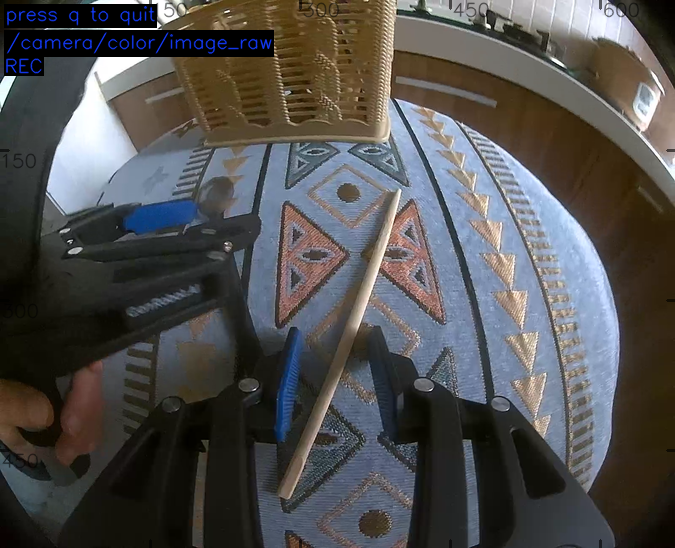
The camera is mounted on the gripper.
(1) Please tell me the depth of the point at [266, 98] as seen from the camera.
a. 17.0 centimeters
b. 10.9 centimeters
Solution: a
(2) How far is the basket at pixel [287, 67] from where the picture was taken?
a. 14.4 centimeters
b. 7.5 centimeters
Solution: a
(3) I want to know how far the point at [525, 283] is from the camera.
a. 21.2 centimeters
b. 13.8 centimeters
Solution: b
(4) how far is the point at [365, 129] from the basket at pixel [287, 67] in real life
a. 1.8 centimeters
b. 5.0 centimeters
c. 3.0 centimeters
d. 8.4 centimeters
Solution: d
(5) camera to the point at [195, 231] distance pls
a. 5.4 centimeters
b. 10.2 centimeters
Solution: b
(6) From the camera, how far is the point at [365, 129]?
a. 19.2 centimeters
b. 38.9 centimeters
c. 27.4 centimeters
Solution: a
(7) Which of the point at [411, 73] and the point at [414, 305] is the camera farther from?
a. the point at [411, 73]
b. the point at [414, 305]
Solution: a
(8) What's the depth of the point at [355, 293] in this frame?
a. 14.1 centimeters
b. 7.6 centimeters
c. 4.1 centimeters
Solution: a
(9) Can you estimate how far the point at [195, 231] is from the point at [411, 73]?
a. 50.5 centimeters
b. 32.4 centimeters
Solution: b
